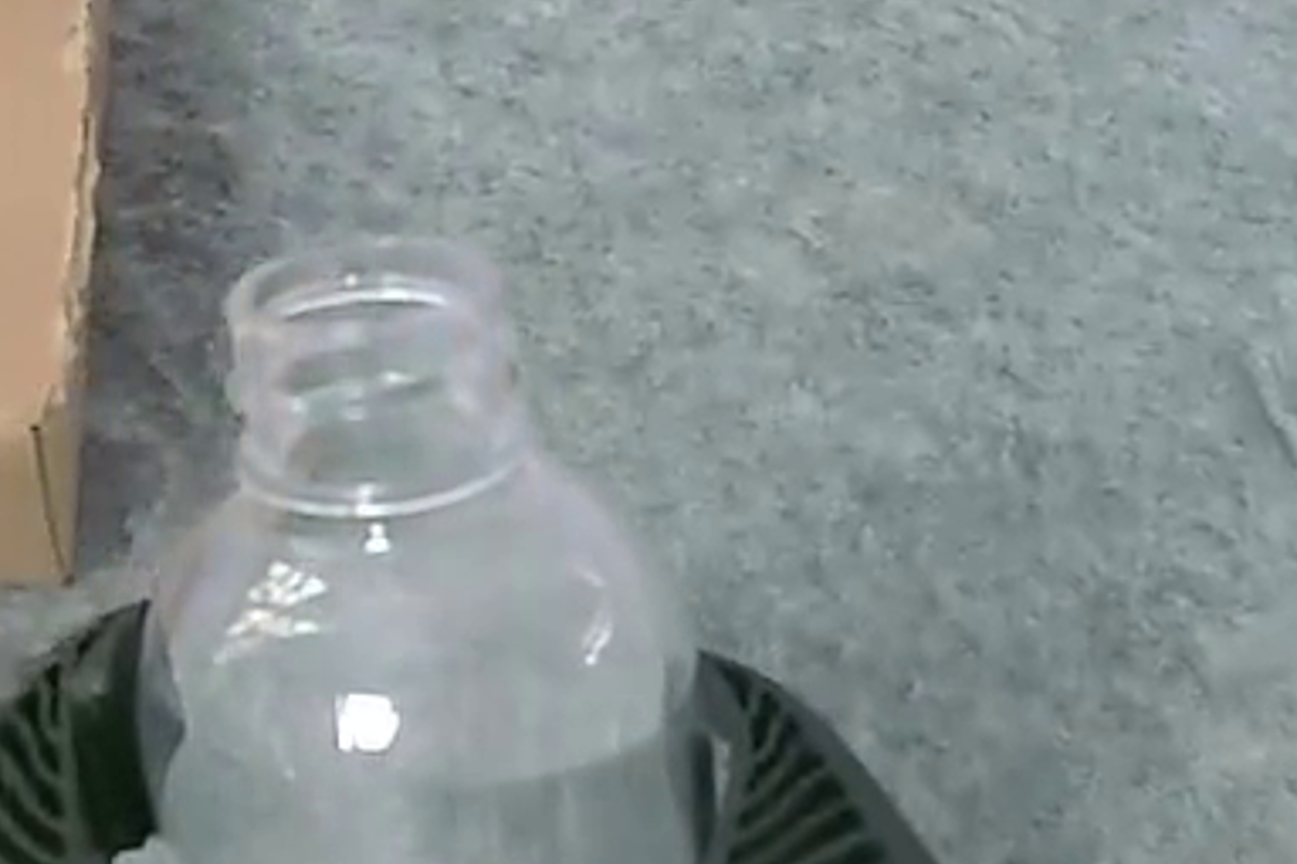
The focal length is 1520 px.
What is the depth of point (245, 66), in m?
0.31
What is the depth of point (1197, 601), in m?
0.27
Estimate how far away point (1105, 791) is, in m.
0.25
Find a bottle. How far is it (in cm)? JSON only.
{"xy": [431, 770], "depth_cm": 11.5}
